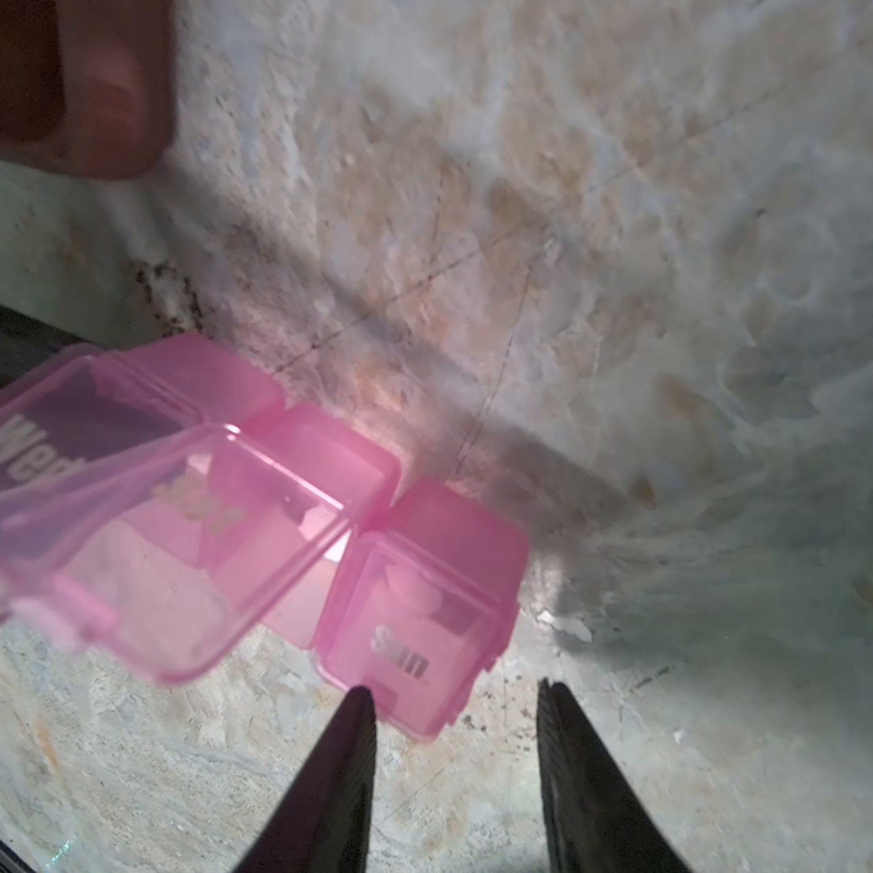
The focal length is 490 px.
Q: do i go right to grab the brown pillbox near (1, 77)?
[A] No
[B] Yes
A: A
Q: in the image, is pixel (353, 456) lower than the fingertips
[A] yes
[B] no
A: B
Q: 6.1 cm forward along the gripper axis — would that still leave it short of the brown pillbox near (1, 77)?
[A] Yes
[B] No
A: B
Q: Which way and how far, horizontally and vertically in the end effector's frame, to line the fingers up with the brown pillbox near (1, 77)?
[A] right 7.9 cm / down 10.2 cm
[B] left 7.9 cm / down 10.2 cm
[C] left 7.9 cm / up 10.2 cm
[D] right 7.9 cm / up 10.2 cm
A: C
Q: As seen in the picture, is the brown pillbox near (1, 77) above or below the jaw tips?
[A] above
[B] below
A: A
